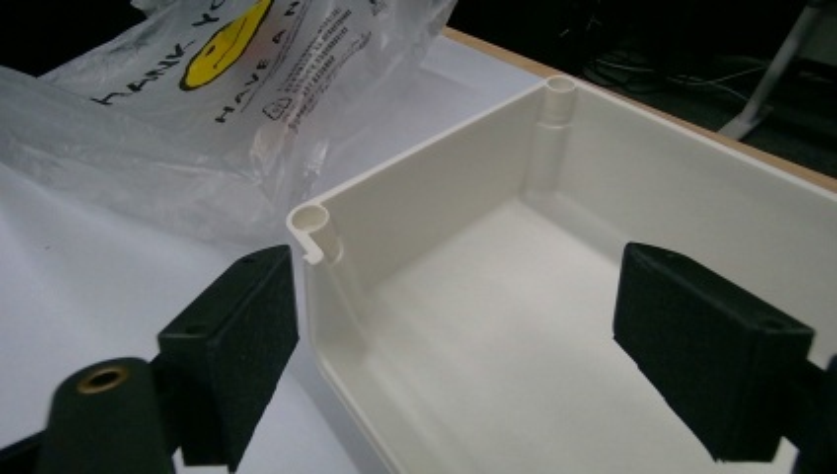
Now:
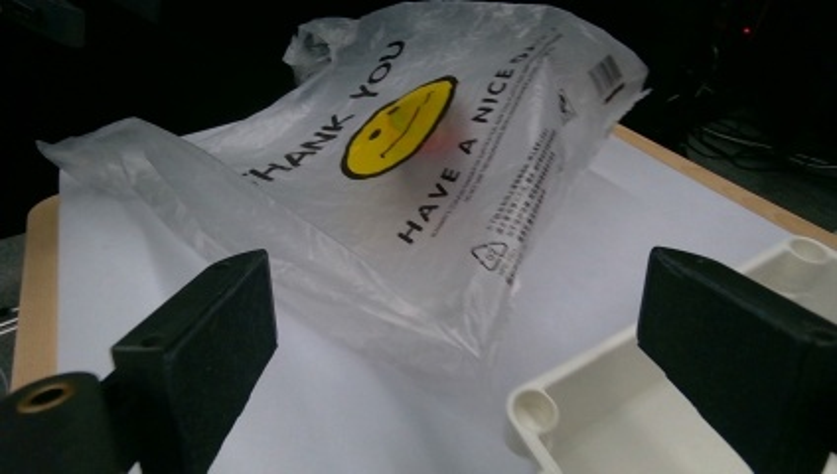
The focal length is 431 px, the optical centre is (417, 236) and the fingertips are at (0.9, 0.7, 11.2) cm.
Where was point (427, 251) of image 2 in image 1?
[234, 123]
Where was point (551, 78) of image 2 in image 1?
out of view
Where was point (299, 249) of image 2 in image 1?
[112, 137]
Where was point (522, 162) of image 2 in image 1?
[313, 36]
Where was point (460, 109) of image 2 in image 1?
[277, 9]
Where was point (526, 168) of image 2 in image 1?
[315, 40]
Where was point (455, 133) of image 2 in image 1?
[270, 30]
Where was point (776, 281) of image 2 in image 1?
[545, 116]
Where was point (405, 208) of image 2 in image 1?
[225, 99]
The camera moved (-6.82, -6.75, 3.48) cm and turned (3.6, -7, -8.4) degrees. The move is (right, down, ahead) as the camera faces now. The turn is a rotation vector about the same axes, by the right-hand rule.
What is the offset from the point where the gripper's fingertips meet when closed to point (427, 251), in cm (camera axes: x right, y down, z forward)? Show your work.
In image 1: (234, 123)
Lens distortion: small
Corrected for the turn = (234, 123) rotated by (-3.6, 7, 8.4) degrees = (311, 135)
Shift in x = 311 - 427 = -116 px
Pixels from centre = 311 - 417 = -106 px
Depth = (focal length * move right - pixels from centre * move ahead) / shift = (431 * (-6.82) - (-106) * 3.48) / (-116) = (-2939.42 - (-368.88)) / (-116) = -2570.54 / (-116) = 22.2 cm
Right of the camera = (x - centre x) * depth / focal length = (427 - 417) * 22.2 / 431 = 0.5 cm
Down from the camera = (y - centre y) * depth / focal length = (251 - 236) * 22.2 / 431 = 0.8 cm
Offset = (right, down, depth) - fingertips = (0.5, 0.8, 22.2) - (0.9, 0.7, 11.2) = (-0.4, 0.1, 11.0) cm
Is that point where the fingertips would close? no
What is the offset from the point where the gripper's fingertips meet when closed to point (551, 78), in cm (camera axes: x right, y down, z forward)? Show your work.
In image 1: out of view, so can't triangulate
Depth: about 27.2 cm
Right of the camera = (x - centre x) * depth / focal length = (551 - 417) * 27.2 / 431 = 8.5 cm
Down from the camera = (y - centre y) * depth / focal length = (78 - 236) * 27.2 / 431 = -10.0 cm
Offset = (right, down, depth) - fingertips = (8.5, -10.0, 27.2) - (0.9, 0.7, 11.2) = (7.6, -10.7, 16.0) cm
Is that point where the fingertips would close? no
